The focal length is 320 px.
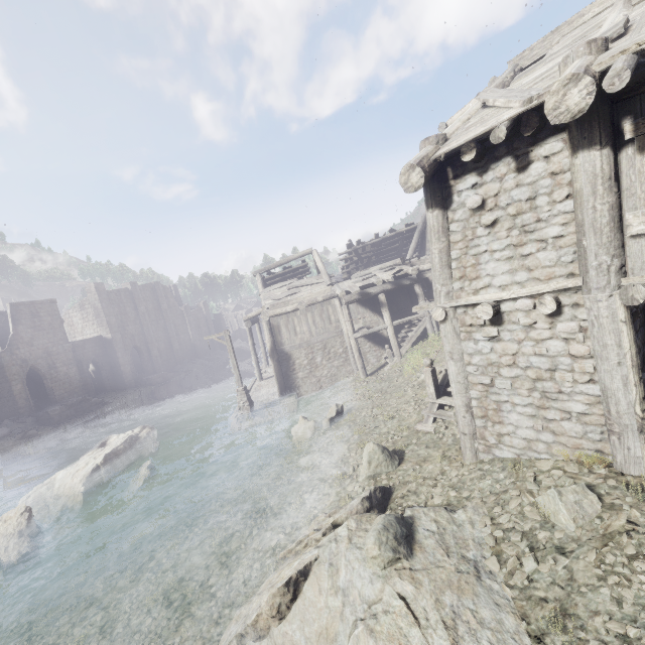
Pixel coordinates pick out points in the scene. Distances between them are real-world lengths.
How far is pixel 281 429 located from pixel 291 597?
36.4 ft

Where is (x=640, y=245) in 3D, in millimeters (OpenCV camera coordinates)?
(4572, -1108, 4637)

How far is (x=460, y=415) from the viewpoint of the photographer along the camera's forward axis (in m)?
7.18

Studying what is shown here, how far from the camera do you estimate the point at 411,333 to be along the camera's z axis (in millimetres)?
19375

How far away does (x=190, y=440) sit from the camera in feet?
63.7

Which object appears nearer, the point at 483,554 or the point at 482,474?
the point at 483,554

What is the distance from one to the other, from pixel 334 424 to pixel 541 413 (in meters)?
9.23

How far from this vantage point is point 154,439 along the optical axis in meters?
18.5

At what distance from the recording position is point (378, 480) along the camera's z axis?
8.50 metres

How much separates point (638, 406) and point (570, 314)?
1.61m

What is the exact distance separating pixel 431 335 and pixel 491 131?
1447 centimetres

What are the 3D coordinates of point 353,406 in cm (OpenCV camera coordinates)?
(146, 400, 1533)

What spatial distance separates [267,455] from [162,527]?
4.40 meters

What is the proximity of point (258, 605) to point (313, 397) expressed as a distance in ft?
47.6

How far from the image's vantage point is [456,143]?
577 cm

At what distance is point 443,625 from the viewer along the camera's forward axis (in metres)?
4.08

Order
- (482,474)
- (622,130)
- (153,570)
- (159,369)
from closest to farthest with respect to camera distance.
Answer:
(622,130)
(482,474)
(153,570)
(159,369)

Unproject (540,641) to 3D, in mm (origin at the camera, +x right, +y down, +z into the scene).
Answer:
(2525, 3692, 3732)

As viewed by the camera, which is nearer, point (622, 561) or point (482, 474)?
point (622, 561)

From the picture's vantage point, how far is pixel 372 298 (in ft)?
69.6

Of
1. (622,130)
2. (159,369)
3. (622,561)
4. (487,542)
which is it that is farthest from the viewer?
(159,369)

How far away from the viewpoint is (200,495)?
12.2 metres

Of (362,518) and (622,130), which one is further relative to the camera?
(362,518)
